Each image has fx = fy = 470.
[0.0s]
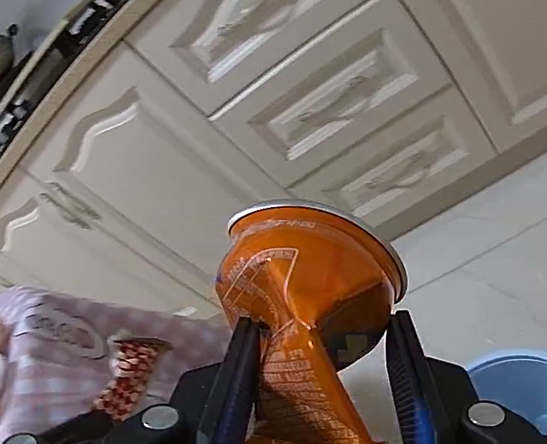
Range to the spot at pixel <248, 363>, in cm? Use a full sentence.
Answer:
The distance between the lens and the spot at pixel <248, 363> is 10.3 cm.
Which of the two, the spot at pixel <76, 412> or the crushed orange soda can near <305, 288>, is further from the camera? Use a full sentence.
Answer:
Of the spot at pixel <76, 412> and the crushed orange soda can near <305, 288>, the more distant from the viewpoint is the spot at pixel <76, 412>.
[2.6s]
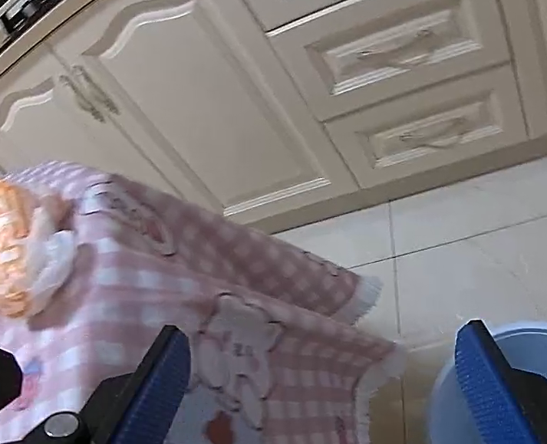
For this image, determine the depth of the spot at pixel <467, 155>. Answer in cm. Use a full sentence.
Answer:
The z-distance from the camera to the spot at pixel <467, 155> is 96.9 cm.
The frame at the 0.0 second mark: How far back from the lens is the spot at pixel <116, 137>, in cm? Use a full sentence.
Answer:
The camera sees the spot at pixel <116, 137> at a depth of 89.2 cm.
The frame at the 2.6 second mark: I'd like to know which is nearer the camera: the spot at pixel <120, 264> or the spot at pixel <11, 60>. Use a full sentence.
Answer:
For the spot at pixel <120, 264> versus the spot at pixel <11, 60>, closer to the camera is the spot at pixel <120, 264>.
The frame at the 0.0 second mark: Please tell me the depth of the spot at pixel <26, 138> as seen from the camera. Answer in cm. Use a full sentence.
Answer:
Along the camera's viewing axis, the spot at pixel <26, 138> is 88.7 cm out.
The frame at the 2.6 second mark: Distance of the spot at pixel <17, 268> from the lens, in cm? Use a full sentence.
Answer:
The spot at pixel <17, 268> has a depth from the camera of 24.0 cm.
